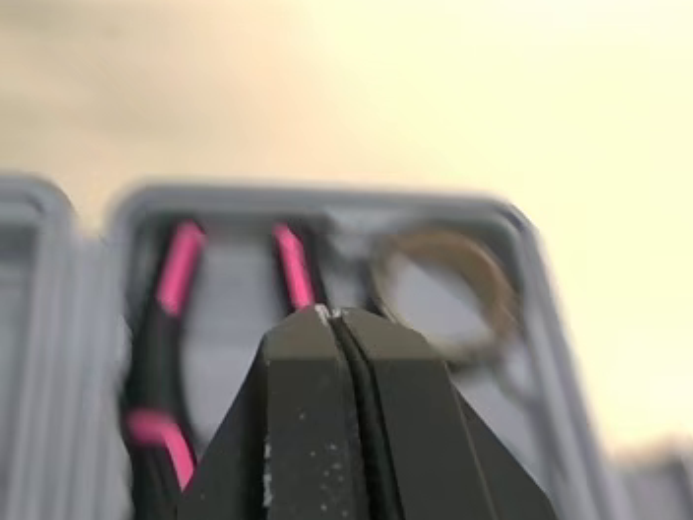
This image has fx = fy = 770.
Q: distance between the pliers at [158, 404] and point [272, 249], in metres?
0.060 metres
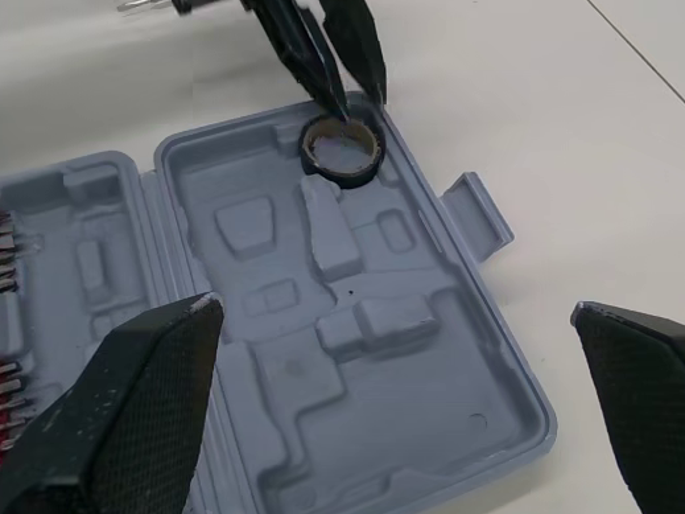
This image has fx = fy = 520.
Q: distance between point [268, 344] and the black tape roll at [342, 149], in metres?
0.108 metres
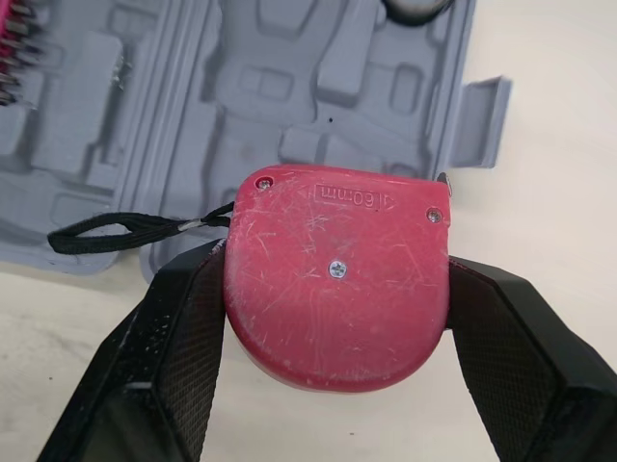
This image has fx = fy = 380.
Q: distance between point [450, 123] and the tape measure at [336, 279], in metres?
0.112 metres
